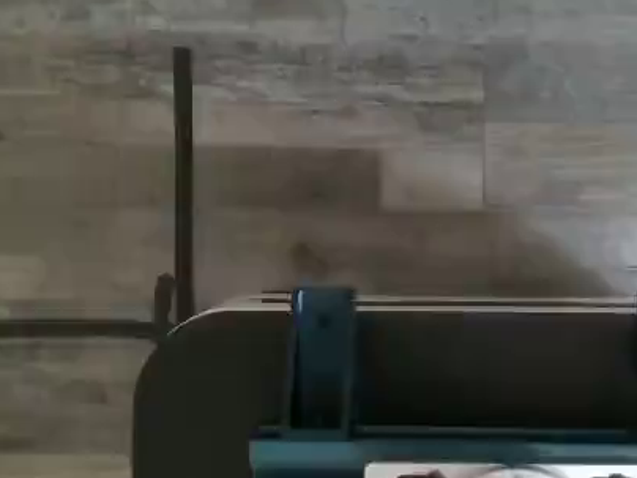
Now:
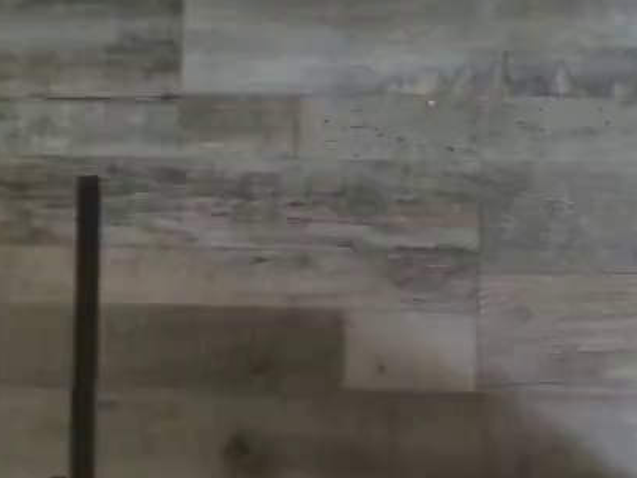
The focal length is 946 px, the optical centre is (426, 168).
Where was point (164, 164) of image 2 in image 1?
[240, 38]
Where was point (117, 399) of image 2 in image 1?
[209, 217]
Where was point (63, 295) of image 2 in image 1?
[166, 138]
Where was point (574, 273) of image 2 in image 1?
[557, 121]
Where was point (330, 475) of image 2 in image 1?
[371, 273]
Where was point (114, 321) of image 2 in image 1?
[205, 157]
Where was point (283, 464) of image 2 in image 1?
[335, 265]
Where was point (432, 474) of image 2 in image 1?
[448, 272]
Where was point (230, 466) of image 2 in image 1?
[296, 266]
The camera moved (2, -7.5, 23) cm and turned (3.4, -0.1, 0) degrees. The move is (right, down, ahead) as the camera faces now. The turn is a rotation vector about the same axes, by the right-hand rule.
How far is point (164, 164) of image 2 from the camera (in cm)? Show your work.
In image 1: (240, 38)
Lens distortion: small
With the camera's turn undone = (240, 38) rotated by (-3.4, 0.1, 0) degrees = (243, 95)
Parallax in x = 243 − 164 = 79 px
Pixels from centre = 243 − 426 = -183 px
Depth = (focal length × move right − pixels from centre × move ahead) ÷ parallax = (946 × 2 − (-183) × 23) ÷ 79 = (1892 − (-4209)) ÷ 79 = 6101 ÷ 79 = 77.2 cm
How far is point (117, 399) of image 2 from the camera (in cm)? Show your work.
In image 1: (209, 217)
Lens distortion: small
With the camera's turn undone = (209, 217) rotated by (-3.4, 0.1, 0) degrees = (210, 273)
Parallax in y = 273 − 399 = -126 px
Pixels from centre = 273 − 168 = 105 px
Depth = (focal length × move down − pixels from centre × move ahead) ÷ parallax = (946 × (-7.5) − 105 × 23) ÷ (-126) = (-7095 − 2415) ÷ (-126) = -9510 ÷ (-126) = 75.5 cm
